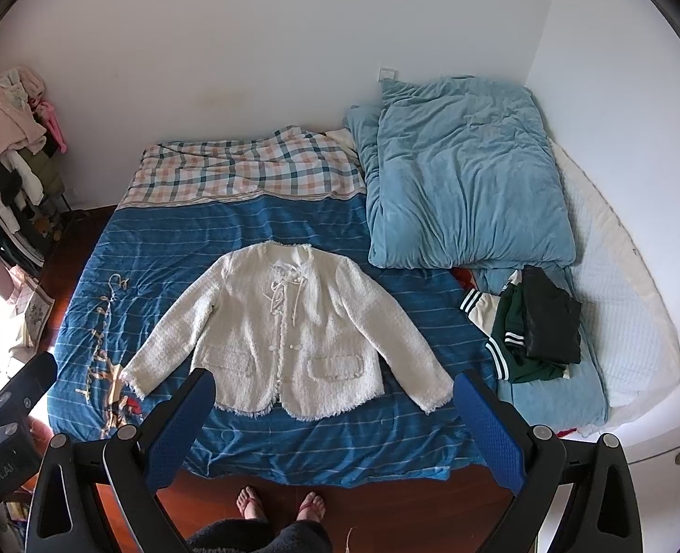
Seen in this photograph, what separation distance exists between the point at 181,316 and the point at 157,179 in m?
0.72

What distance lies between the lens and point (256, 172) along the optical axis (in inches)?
42.82

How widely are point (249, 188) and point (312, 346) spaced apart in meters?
0.67

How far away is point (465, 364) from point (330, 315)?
1.282 feet

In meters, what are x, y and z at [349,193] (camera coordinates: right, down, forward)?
(0.033, -0.306, 1.043)

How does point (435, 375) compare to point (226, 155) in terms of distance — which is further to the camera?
point (226, 155)

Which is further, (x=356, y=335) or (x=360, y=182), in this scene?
(x=360, y=182)

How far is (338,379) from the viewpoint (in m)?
0.70

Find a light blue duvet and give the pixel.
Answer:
[460,178]

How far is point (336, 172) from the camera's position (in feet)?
3.52

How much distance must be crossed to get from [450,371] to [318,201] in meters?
0.71

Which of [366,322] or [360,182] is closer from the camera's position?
[366,322]

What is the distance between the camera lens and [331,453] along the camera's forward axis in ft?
1.93

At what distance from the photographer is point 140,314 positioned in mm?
744

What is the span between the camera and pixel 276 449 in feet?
1.91

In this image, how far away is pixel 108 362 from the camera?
0.63 m

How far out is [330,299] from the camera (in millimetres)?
803

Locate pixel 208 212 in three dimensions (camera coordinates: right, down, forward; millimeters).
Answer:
(-492, -243, 992)
